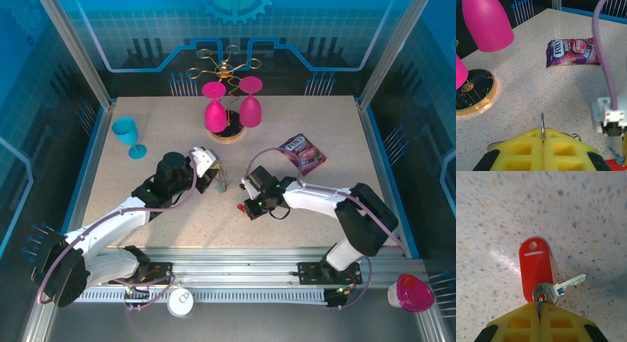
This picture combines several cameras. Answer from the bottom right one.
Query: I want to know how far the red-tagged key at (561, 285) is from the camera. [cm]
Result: 10.2 cm.
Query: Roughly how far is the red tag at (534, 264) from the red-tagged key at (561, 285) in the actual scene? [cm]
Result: 2.5 cm.
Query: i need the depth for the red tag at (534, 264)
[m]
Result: 0.101 m.
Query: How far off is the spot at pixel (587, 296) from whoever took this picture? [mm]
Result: 100 mm.
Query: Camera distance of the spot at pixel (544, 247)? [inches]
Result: 4.0 in.
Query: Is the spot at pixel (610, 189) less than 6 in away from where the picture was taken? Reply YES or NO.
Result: YES.
